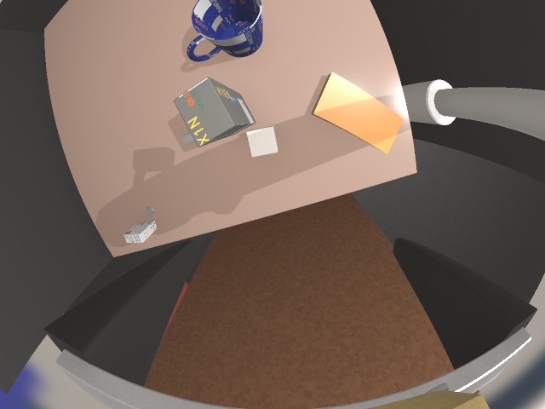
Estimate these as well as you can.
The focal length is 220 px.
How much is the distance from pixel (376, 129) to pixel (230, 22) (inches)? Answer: Roughly 12 inches.
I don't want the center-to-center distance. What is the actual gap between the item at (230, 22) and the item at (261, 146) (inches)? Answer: Roughly 5 inches.
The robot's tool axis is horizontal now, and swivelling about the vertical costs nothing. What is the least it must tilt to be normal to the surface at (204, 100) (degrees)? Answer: Roughly 90°.
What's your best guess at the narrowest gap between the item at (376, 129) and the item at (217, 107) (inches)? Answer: Roughly 4 inches.
